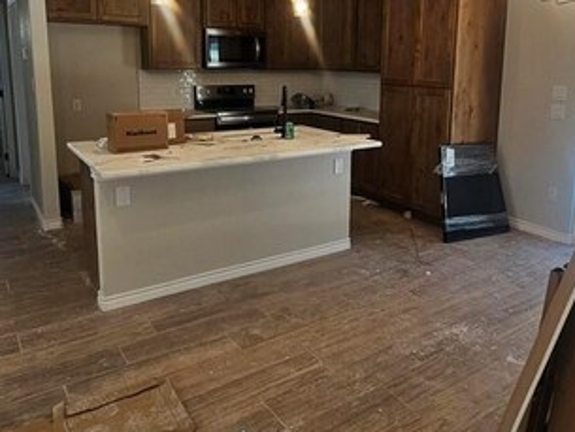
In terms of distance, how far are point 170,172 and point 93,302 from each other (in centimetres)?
94

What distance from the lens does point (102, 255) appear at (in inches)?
119

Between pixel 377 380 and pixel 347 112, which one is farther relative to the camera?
pixel 347 112

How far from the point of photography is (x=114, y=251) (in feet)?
10.0

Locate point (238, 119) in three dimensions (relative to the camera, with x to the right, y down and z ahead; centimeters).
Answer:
(-55, -114, 551)

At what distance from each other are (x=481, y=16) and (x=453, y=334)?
9.00 ft

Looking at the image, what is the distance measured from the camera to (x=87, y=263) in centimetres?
358

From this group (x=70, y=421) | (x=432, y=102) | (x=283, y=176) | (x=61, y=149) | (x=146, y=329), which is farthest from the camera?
(x=61, y=149)

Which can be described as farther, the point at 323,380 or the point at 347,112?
the point at 347,112

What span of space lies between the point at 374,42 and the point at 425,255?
2601 mm

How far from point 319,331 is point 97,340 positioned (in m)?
1.20

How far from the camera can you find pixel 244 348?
8.87ft

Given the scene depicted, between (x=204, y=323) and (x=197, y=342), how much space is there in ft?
0.60

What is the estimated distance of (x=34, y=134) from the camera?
4.34m

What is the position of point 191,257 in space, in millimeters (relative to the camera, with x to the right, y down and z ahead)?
(-619, 237, 3315)

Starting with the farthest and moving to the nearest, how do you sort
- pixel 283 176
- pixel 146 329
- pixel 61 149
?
pixel 61 149 → pixel 283 176 → pixel 146 329

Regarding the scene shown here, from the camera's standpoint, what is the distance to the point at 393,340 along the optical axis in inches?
108

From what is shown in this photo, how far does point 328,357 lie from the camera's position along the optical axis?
2.61 meters

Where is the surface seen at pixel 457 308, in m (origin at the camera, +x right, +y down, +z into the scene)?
(1.06, 0.54, 3.06)

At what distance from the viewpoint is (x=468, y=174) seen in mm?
4253

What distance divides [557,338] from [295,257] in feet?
7.72

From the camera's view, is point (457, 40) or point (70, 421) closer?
point (70, 421)

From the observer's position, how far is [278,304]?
3128 millimetres
